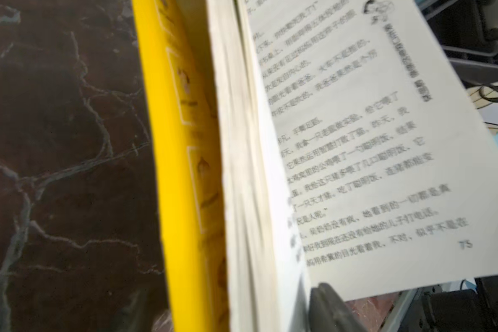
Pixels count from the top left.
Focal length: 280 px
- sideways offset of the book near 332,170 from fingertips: right: 0.06 m
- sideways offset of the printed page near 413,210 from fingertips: right: 0.10 m
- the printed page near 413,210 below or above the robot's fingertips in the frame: above
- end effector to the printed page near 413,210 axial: 0.05 m
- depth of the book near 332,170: 0.16 m
